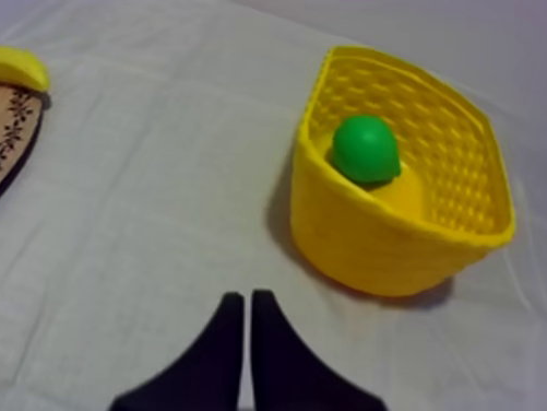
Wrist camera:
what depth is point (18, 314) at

23.0 cm

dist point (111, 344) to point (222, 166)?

18.2 cm

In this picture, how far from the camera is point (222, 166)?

36.6 cm

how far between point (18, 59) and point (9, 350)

26.4 cm

